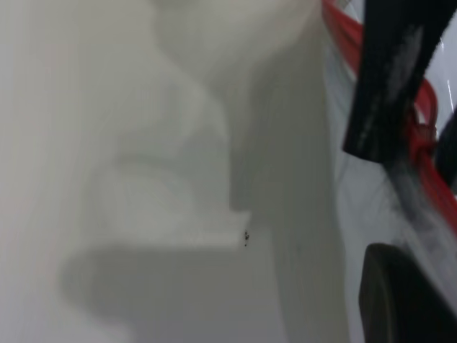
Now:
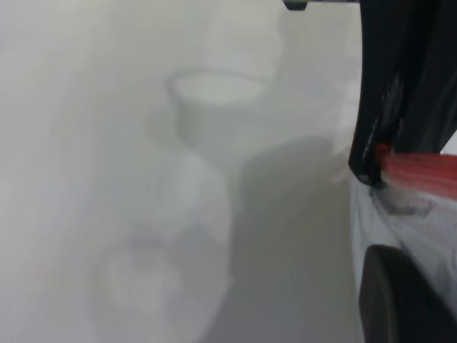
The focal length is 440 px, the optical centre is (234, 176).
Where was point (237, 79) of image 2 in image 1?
out of view
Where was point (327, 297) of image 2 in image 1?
[317, 137]
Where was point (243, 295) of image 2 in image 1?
[223, 140]
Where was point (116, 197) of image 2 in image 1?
[62, 36]
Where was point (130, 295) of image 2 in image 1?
[94, 148]
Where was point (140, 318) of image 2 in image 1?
[109, 171]
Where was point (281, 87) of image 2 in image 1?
out of view
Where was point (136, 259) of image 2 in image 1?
[96, 108]
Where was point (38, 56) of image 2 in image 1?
out of view
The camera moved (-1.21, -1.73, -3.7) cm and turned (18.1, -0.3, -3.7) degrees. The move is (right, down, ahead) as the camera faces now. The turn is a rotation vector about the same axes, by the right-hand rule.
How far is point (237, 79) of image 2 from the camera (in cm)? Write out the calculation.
Match in image 1: out of view, so can't triangulate
Depth by eye ≈ 36.2 cm
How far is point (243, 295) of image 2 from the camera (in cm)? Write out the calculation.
Match in image 1: (223, 140)
Lens distortion: small
With the camera's turn undone = (223, 140) rotated by (-18.1, 0.3, 3.7) degrees = (223, 280)
Disparity in x = 223 - 243 = -20 px
Pixels from centre = 223 - 234 = -11 px
Depth = (focal length * move right - pixels from centre * move ahead) / disparity = (440 * (-1.21) - (-11) * (-3.7)) / (-20) = (-532.4 - 40.7) / (-20) = -573.1 / (-20) = 28.7 cm
